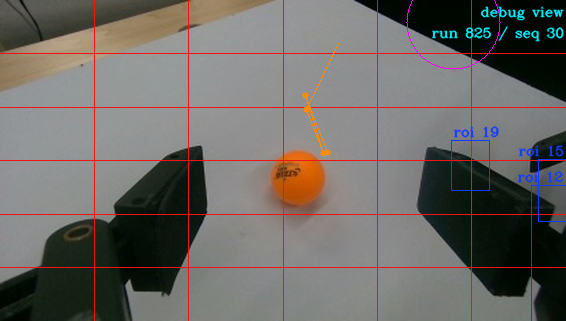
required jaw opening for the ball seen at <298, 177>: 3.8 cm
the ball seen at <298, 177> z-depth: 19.8 cm
